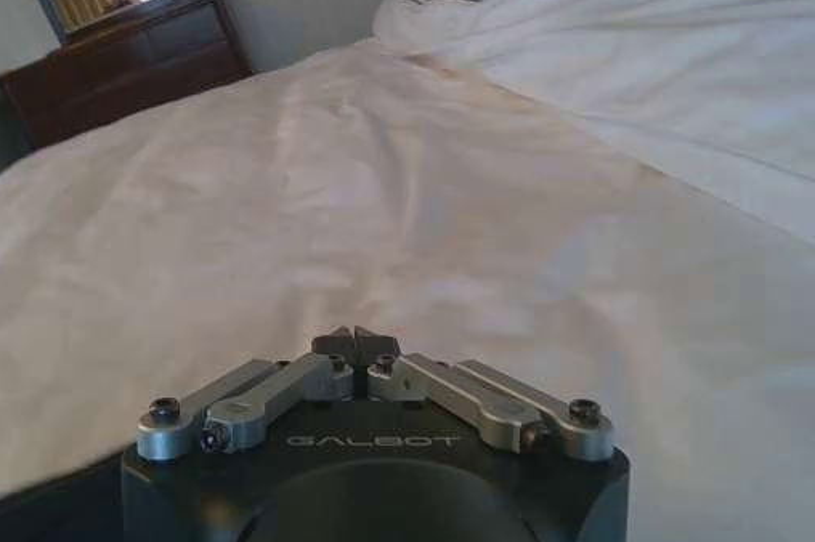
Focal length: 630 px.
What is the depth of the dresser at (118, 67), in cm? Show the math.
Actual size: about 113.7 cm
Edges: (11, 104), (233, 28)
Size in pixels = sqrt((233 - 11)^2 + (104 - 28)^2) = 235 px
Distance = focal length * actual size / size in pixels = 630 * 113.7 / 235 = 304.8 cm
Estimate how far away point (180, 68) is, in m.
3.054
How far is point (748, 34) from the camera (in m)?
0.385
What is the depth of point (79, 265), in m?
0.668
